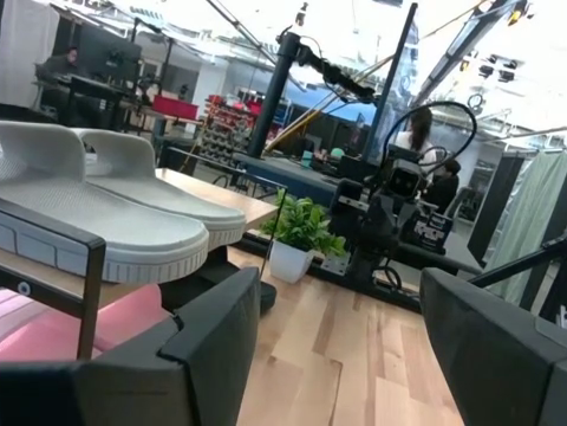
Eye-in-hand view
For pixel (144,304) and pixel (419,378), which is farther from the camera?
Pixel (419,378)
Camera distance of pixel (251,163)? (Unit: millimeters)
1211 millimetres
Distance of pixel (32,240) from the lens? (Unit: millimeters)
226 millimetres
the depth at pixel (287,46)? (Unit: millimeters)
1202 millimetres
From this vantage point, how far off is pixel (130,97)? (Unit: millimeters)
4610 millimetres
